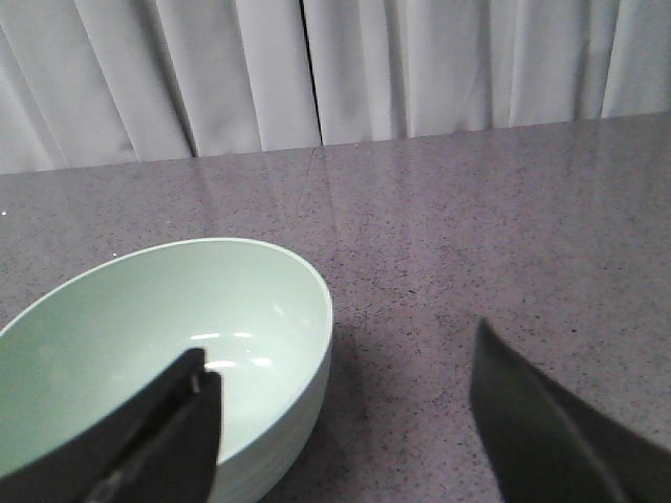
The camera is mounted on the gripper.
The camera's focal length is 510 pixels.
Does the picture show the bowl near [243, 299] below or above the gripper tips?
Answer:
In the picture, the bowl near [243, 299] is above the gripper tips.
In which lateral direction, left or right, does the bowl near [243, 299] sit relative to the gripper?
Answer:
The bowl near [243, 299]? left.
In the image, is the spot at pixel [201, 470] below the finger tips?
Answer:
Yes.
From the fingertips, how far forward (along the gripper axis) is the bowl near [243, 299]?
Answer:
22.5 centimeters ahead.
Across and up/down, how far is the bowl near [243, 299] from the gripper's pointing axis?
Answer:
It's 6.7 centimeters left and 9.5 centimeters down in the gripper's frame.
